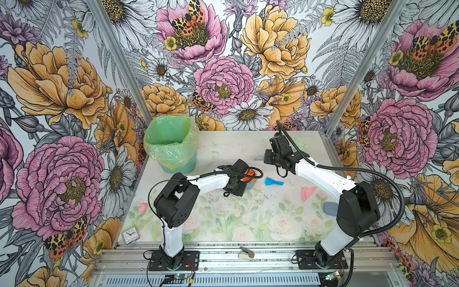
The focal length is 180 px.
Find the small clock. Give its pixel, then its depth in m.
(130, 235), 0.793 m
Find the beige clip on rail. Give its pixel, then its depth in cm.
(245, 253), 75.4 cm
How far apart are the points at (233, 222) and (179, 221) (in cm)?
41.8
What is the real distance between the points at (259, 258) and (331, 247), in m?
0.300
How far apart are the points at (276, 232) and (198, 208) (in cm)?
38.8
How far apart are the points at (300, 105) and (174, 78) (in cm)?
75.3
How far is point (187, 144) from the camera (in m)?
0.821
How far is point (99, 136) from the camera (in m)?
0.751
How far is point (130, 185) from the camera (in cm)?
97.7
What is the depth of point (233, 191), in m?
0.827
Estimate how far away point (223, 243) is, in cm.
81.5
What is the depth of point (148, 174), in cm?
101.2
